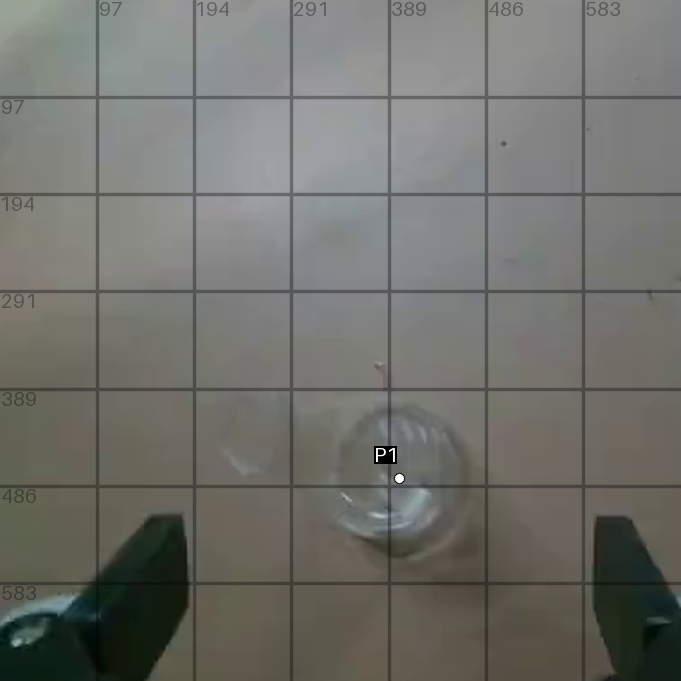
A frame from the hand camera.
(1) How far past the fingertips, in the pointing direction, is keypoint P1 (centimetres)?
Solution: 23.7cm
